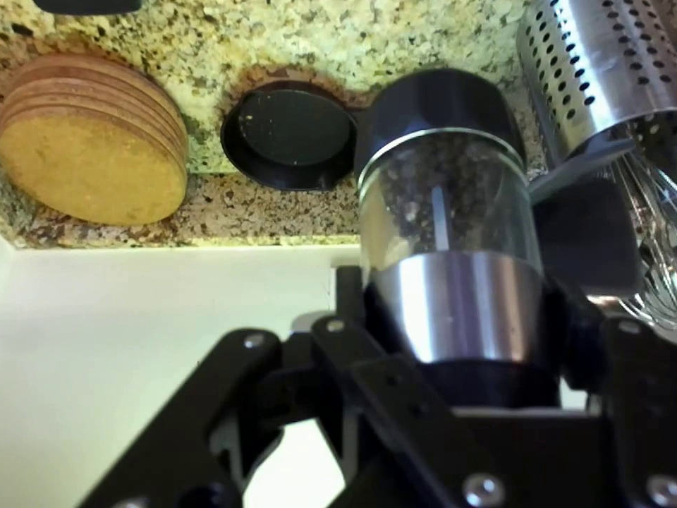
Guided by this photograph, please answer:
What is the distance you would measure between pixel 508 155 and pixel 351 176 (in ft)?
1.589

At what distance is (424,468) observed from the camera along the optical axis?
0.073 meters

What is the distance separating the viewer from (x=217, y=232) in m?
0.616

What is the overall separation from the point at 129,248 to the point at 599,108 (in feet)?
1.704

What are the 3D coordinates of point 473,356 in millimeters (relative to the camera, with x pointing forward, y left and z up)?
(117, -31, -23)

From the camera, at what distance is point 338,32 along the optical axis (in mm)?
490

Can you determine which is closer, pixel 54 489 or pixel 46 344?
pixel 54 489

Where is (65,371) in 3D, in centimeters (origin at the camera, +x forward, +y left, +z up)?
(55.5, 28.7, -12.4)

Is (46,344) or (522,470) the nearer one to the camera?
(522,470)

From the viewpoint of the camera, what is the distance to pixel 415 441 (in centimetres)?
7.8

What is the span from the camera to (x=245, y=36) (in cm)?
49.5

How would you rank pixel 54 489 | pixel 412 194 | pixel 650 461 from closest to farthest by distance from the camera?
pixel 650 461 < pixel 412 194 < pixel 54 489

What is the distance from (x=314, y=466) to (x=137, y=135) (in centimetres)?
35.6

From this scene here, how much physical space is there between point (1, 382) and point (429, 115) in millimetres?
574

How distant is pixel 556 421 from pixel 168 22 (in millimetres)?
503

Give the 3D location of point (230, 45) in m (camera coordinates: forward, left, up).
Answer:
(0.505, 0.103, 0.202)

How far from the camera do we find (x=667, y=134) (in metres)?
0.371

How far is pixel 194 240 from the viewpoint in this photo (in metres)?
0.617

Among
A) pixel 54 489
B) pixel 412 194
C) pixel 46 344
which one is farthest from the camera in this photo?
pixel 46 344

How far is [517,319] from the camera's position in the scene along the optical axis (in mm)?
124

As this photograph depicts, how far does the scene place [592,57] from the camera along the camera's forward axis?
381 millimetres

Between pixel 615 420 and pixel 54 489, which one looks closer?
pixel 615 420

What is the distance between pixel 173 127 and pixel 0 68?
17.7 cm
